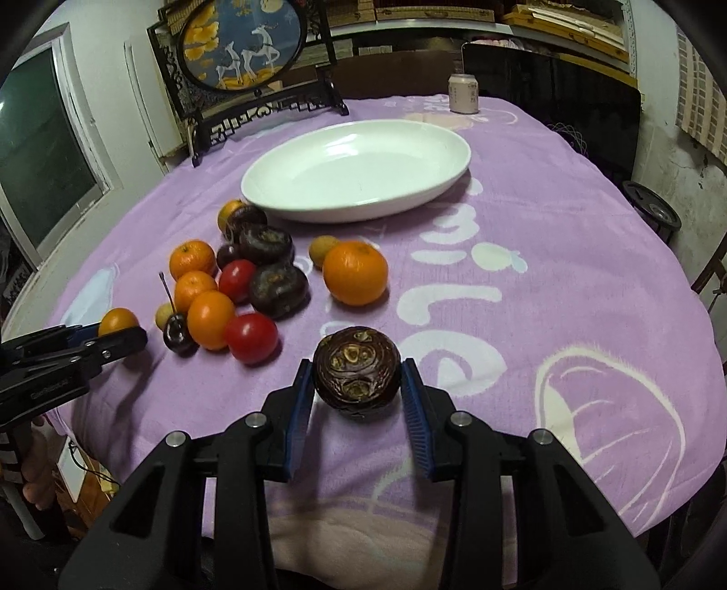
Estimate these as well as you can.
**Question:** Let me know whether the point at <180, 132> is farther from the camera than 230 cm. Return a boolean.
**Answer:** False

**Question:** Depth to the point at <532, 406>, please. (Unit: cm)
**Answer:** 11.1 cm

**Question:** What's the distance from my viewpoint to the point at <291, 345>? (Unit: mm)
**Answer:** 169 mm

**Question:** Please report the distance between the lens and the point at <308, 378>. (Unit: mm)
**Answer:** 105 mm

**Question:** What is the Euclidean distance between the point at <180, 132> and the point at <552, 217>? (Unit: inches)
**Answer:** 72.8 in

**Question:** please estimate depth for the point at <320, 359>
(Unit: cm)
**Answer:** 11.4 cm

